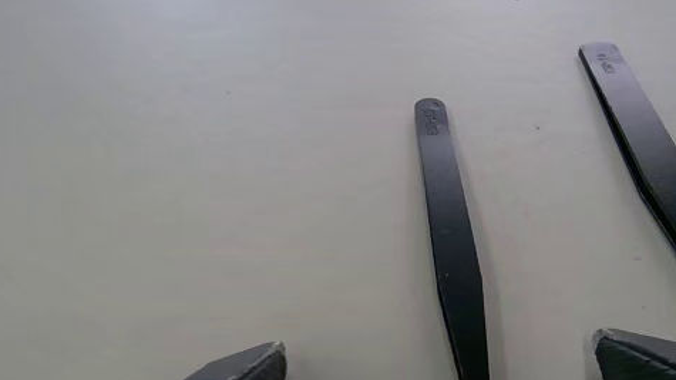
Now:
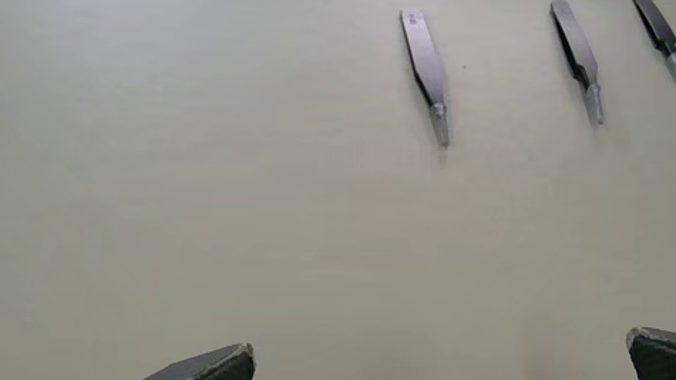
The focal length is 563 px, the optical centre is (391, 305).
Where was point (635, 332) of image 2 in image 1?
on the gripper
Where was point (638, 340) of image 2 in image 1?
on the gripper
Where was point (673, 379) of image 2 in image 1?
on the gripper
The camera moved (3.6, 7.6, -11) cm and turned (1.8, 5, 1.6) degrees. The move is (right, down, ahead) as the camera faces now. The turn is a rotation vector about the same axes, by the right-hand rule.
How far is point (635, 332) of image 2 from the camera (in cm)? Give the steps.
Match in image 1: it moves with the camera, so can't triangulate
Depth ≈ 10.0 cm
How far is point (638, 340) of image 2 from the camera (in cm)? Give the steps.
Match in image 1: it moves with the camera, so can't triangulate
Depth ≈ 9.7 cm
